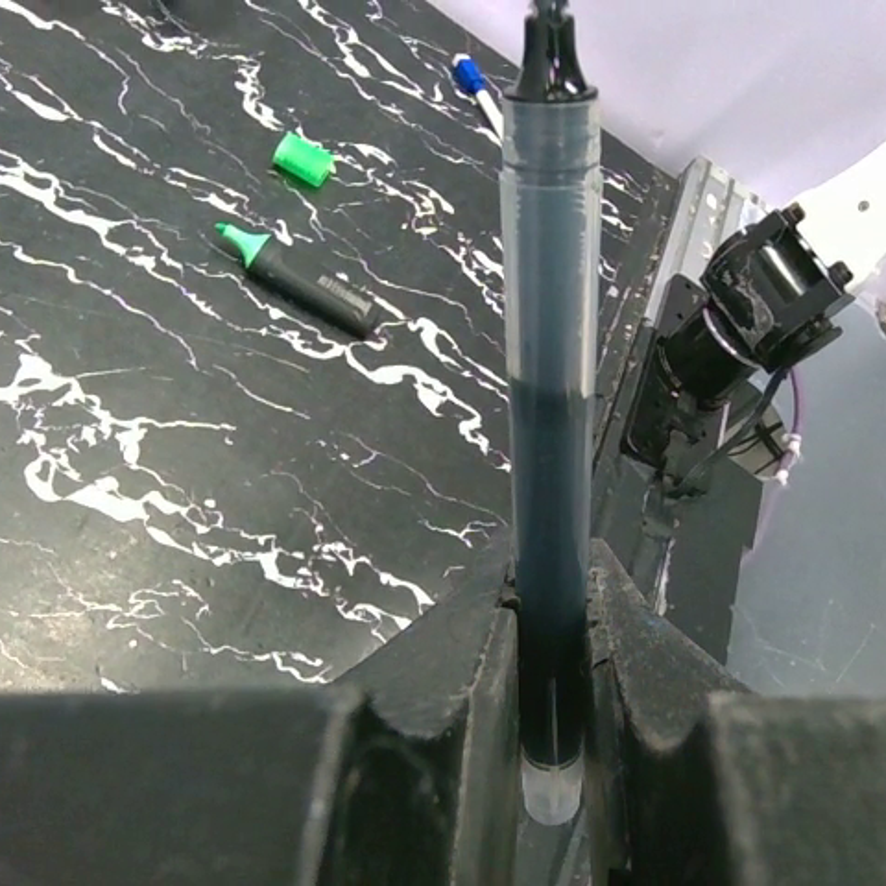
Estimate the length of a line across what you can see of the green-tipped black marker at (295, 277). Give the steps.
True size ≈ 9.9 cm
Opposite edges: (218, 229), (375, 328)
Size in the image = √((375 - 218)² + (328 - 229)²) = 186 px
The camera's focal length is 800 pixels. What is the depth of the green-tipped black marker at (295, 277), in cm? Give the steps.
Depth = focal length · true size / size in the image = 800 · 9.9 / 186 = 42.6 cm
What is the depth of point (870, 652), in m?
0.560
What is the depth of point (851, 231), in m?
0.470
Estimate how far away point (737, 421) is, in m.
0.602
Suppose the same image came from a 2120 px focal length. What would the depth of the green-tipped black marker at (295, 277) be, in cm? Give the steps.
Depth = focal length · true size / size in the image = 2120 · 9.9 / 186 = 112.8 cm
